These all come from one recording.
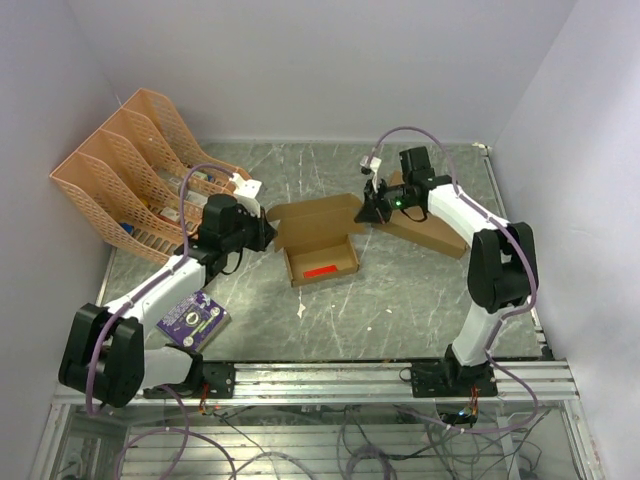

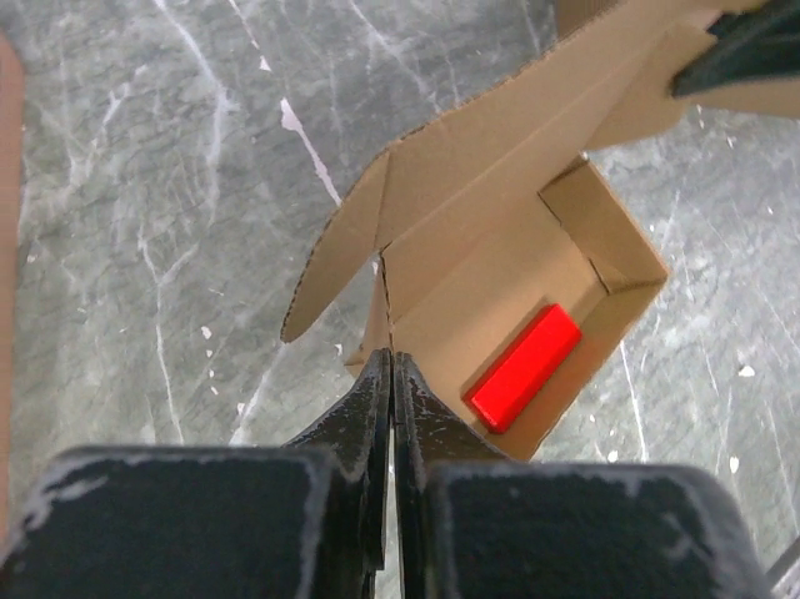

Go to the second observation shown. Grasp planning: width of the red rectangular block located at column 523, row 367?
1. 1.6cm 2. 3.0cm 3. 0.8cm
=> 2.
